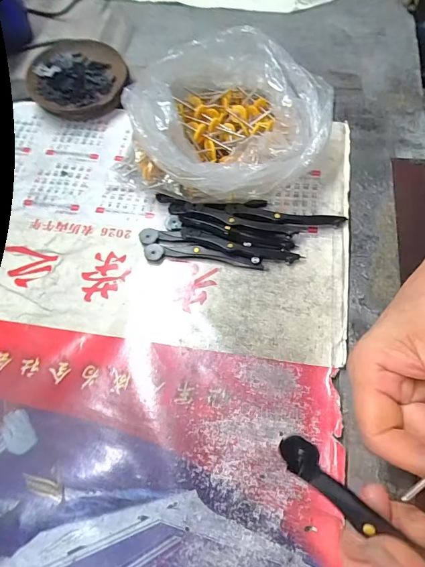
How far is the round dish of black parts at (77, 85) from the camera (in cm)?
45.9
